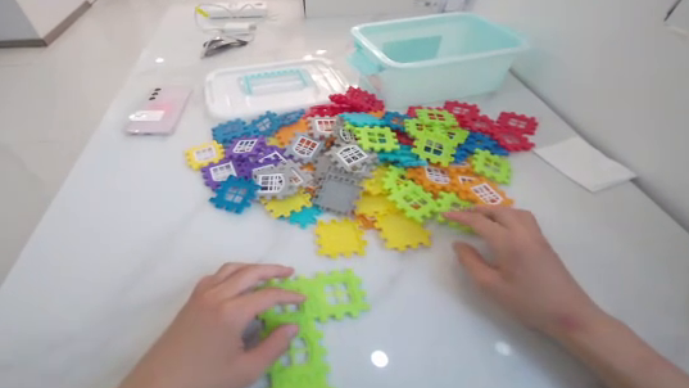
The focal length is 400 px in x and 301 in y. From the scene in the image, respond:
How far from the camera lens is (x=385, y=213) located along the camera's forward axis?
48.1 centimetres

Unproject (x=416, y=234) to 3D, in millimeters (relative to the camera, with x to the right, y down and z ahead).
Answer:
(75, 51, 470)

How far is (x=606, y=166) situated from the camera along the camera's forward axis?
0.555 m

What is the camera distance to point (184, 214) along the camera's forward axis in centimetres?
48.1

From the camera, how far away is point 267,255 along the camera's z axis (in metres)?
0.453

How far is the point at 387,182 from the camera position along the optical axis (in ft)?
1.634

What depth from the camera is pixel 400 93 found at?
588 mm

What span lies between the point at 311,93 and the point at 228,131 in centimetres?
16.5

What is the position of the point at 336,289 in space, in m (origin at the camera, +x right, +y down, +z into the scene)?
(-0.010, 0.112, 0.433)

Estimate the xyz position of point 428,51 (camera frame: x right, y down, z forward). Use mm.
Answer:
(161, -341, 692)

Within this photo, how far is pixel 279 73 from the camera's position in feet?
2.198

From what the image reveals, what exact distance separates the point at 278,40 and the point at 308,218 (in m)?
0.547

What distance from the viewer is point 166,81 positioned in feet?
2.166

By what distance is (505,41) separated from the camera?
24.55 inches

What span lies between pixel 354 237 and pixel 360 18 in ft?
2.299
